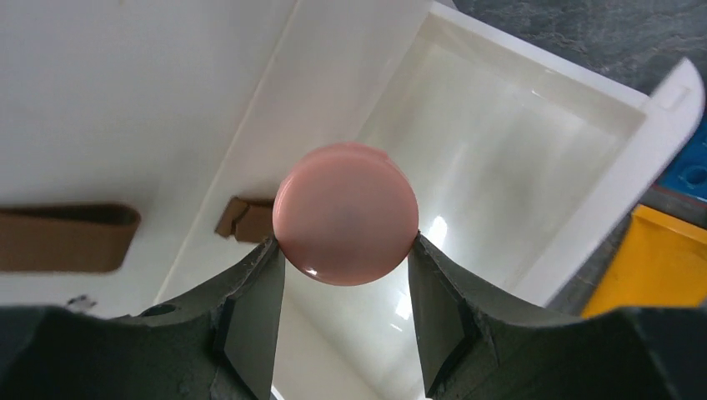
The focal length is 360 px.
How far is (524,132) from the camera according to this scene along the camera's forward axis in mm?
217

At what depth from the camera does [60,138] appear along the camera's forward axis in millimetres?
83

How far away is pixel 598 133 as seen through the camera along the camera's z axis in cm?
19.8

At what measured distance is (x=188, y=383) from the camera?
61mm

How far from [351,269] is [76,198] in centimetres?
8.8

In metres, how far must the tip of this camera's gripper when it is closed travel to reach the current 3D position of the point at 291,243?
0.027

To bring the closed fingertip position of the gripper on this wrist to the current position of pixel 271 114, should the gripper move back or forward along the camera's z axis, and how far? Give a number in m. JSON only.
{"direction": "back", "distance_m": 0.020}

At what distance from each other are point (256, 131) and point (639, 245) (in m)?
0.193

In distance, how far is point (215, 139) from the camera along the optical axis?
0.382ft

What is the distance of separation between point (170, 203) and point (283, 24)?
0.068 meters

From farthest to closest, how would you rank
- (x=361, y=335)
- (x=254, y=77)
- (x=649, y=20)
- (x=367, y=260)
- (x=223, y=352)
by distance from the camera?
(x=361, y=335)
(x=649, y=20)
(x=367, y=260)
(x=254, y=77)
(x=223, y=352)

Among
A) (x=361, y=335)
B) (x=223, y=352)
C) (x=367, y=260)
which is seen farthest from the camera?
(x=361, y=335)

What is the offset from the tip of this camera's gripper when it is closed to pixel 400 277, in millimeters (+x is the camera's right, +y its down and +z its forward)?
(37, 38, 113)

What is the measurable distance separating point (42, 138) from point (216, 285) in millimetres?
51

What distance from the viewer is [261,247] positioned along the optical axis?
0.125 m

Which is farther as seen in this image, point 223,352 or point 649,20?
point 649,20

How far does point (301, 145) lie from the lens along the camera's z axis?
0.153m

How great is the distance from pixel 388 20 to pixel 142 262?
13.4cm

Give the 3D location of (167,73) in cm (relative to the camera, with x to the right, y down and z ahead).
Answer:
(-4.8, -3.3, 9.3)

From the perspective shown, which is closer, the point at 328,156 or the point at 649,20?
the point at 328,156

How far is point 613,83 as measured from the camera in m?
0.137

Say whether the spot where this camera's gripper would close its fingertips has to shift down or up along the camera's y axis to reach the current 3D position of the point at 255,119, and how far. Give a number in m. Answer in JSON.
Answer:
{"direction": "up", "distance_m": 0.045}

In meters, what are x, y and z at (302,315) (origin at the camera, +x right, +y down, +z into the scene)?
(-0.043, 0.099, 0.311)

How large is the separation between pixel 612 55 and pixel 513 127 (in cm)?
6.0

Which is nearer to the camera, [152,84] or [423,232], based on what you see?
[152,84]

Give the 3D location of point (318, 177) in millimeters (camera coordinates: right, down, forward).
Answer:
(-12, -8, 125)

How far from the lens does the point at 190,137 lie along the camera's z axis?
10.9 cm
